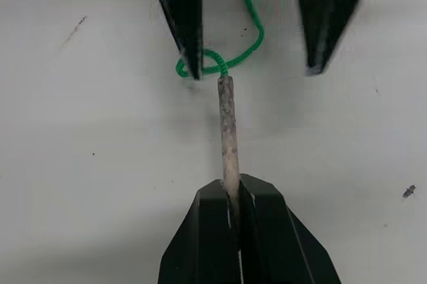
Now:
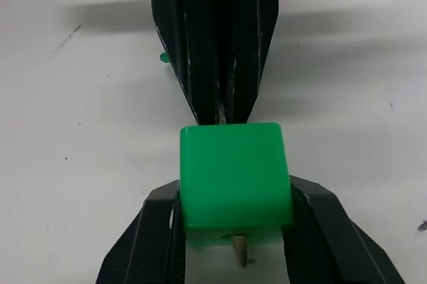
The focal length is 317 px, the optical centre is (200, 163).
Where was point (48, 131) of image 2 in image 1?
[70, 128]
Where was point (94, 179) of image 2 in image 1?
[125, 172]
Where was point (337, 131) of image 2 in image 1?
[335, 116]
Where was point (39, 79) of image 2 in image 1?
[51, 75]
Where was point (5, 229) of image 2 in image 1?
[45, 227]
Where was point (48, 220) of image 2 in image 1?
[87, 215]
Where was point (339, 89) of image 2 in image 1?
[334, 78]
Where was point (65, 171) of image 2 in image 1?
[95, 167]
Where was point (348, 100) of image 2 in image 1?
[342, 87]
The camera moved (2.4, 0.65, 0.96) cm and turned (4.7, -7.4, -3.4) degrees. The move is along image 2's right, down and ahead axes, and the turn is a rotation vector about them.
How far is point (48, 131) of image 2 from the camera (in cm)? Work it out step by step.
In image 1: (70, 128)
Lens distortion: small
Without the rotation = (70, 128) rotated by (-4.7, 7.4, 3.4) degrees = (118, 149)
Disparity in x = 118 − 48 = 70 px
Pixels from centre = 118 − 200 = -82 px
Depth = (focal length × move right − pixels from centre × move ahead) ÷ disparity = (317 × 2.4 − (-82) × 0.96) ÷ 70 = (760.8 − (-78.72)) ÷ 70 = 839.52 ÷ 70 = 12.0 cm
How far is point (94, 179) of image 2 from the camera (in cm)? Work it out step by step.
In image 1: (125, 172)
Lens distortion: small
Without the rotation = (125, 172) rotated by (-4.7, 7.4, 3.4) degrees = (166, 194)
Disparity in x = 166 − 94 = 72 px
Pixels from centre = 166 − 200 = -34 px
Depth = (focal length × move right − pixels from centre × move ahead) ÷ disparity = (317 × 2.4 − (-34) × 0.96) ÷ 72 = (760.8 − (-32.64)) ÷ 72 = 793.44 ÷ 72 = 11.0 cm
